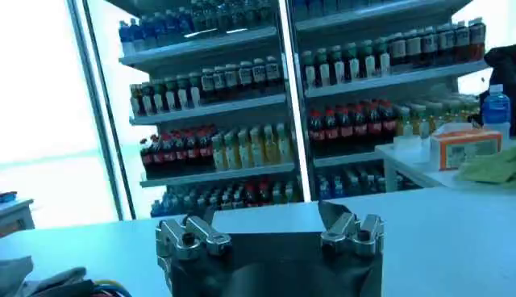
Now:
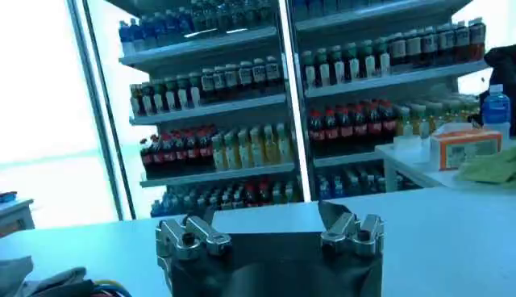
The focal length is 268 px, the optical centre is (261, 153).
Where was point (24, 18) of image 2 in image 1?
out of view
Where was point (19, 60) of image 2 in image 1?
out of view
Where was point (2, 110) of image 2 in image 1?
out of view
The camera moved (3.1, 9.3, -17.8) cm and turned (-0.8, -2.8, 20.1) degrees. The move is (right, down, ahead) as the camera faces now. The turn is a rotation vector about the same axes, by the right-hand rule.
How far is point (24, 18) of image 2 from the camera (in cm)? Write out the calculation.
Same point in image 1: out of view, so can't triangulate
Estimated depth ≈ 188.2 cm
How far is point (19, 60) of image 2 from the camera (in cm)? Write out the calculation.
Same point in image 1: out of view, so can't triangulate
Estimated depth ≈ 205.9 cm
